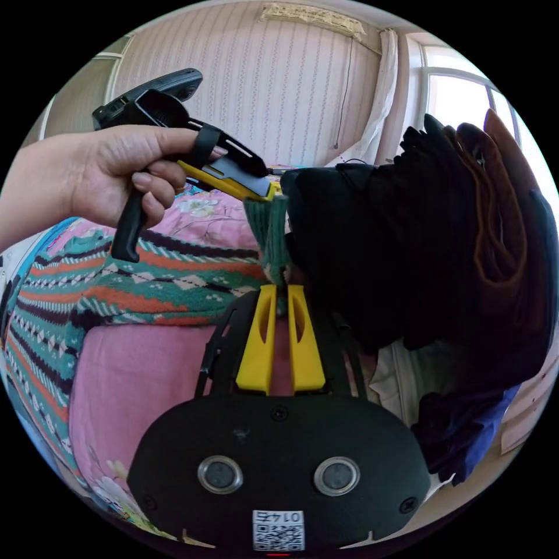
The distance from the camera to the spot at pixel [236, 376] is 6.2 centimeters.
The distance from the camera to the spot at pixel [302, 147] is 122.0 centimeters.
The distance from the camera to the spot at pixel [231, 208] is 46.6 centimeters.
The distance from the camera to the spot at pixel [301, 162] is 134.4 centimeters.
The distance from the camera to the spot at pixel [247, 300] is 10.1 centimeters.
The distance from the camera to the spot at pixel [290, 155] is 127.8 centimeters.
